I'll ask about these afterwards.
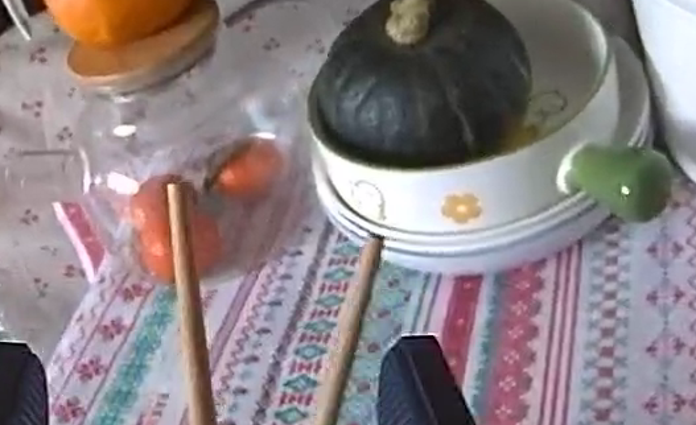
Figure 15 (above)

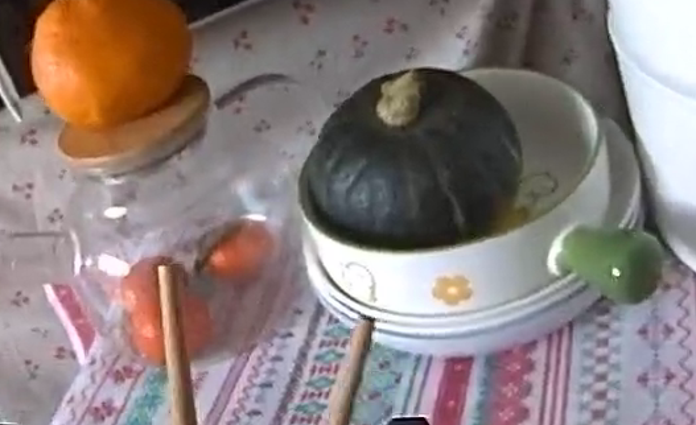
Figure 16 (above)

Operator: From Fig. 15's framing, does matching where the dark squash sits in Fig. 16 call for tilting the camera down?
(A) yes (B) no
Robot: B
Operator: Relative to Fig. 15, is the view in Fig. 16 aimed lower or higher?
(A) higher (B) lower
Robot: A
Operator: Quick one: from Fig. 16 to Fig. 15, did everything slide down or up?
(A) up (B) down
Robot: A
